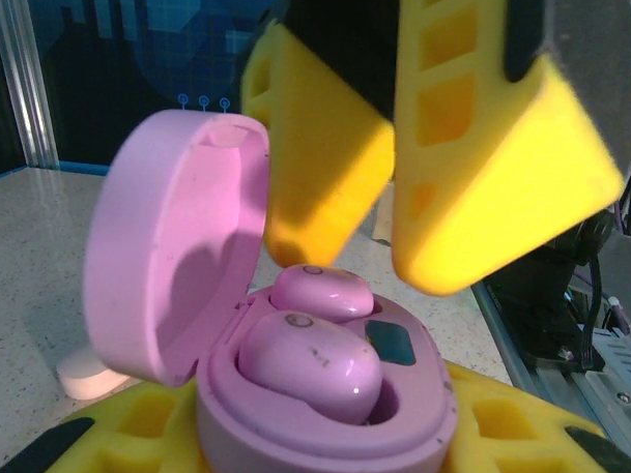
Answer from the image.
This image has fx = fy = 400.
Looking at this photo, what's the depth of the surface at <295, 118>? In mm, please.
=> 102 millimetres
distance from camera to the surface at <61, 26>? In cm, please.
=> 65.9 centimetres
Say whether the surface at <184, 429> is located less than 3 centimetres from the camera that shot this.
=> No
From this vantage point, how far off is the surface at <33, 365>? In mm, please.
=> 305 millimetres
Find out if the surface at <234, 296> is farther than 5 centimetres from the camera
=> Yes
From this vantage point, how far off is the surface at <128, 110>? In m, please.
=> 0.711 metres
